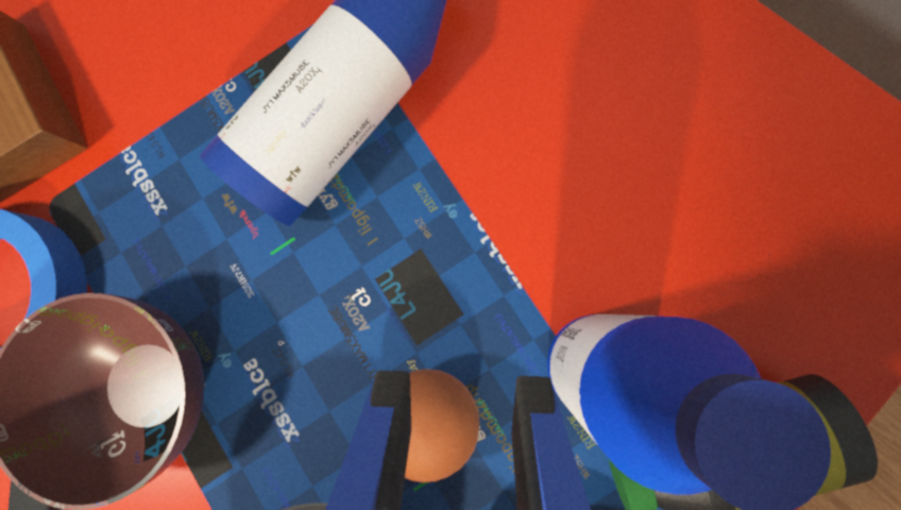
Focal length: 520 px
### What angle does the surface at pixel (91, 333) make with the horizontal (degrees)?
49 degrees.

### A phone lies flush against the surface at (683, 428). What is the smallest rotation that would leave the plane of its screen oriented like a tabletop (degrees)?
90 degrees.

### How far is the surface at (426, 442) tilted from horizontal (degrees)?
9 degrees.

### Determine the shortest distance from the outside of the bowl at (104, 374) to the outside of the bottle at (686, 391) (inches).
7.4 inches.

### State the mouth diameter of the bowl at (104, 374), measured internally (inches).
4.1 inches.

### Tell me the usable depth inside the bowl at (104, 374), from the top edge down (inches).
1.9 inches.

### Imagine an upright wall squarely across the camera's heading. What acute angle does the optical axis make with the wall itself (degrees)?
8 degrees.

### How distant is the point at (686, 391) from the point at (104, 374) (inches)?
12.9 inches.

